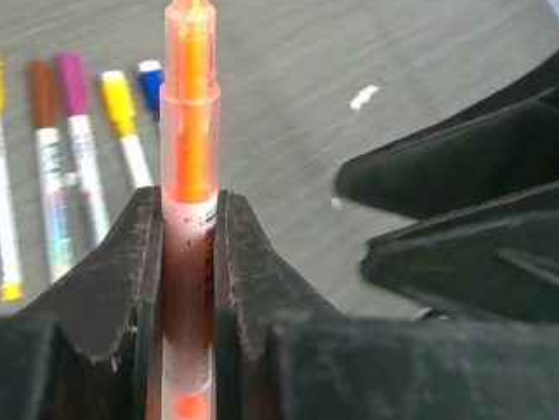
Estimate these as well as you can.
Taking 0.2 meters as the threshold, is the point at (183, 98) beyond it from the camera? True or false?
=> False
